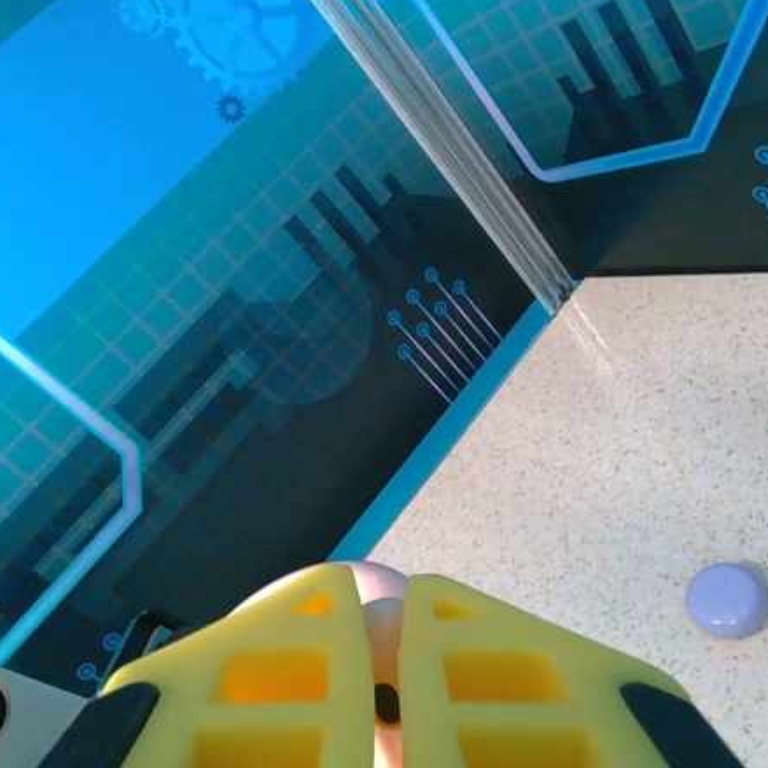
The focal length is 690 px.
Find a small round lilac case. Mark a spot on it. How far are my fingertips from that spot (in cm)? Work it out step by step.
Where the fingertips would meet: at (387, 609), depth ≈ 9.3 cm
Small round lilac case: at (728, 600), depth ≈ 43.0 cm
Forward = object depth − fingertip depth = 43.0 − 9.3 = 33.7 cm
Right of the fingertips ≈ 22.1 cm
Down from the fingertips ≈ 12.1 cm
Distance = √(forward² + right² + down²) = √(33.7² + 22.1² + 12.1²) = 42.1 cm
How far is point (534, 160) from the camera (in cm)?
77.4
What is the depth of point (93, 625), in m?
0.691
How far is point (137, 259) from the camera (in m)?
0.685
